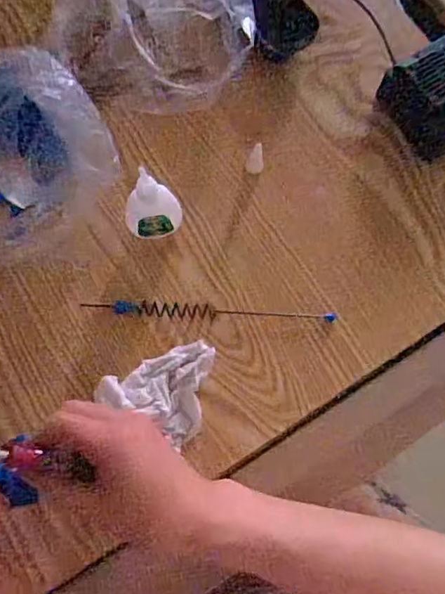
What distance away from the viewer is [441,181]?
0.450 m

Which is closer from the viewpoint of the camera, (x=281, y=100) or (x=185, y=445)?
(x=185, y=445)

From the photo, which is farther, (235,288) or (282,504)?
(235,288)

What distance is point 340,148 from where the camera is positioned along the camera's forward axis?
463mm

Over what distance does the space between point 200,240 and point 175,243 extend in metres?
0.020

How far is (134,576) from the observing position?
0.403 m

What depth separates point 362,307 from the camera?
42.7 centimetres

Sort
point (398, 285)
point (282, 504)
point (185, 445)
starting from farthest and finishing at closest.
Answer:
point (398, 285)
point (185, 445)
point (282, 504)

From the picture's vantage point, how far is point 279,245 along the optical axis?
17.40 inches

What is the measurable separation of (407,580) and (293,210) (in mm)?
277

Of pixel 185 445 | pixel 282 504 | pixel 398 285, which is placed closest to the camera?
pixel 282 504

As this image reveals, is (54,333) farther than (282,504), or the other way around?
(54,333)

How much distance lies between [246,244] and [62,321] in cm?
15.8

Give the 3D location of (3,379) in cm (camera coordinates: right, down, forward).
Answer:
(-16.7, 6.3, 41.0)

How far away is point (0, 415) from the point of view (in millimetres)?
404

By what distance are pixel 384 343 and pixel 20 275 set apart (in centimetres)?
29.0

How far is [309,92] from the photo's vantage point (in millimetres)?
474

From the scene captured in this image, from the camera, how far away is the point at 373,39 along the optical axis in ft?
1.557

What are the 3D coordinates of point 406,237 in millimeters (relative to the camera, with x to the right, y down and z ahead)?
(147, -48, 442)

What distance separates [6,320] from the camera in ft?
1.383

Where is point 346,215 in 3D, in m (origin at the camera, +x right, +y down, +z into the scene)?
(0.101, -0.066, 0.449)

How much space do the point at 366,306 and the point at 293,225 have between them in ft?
0.286

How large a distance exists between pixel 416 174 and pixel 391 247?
65mm
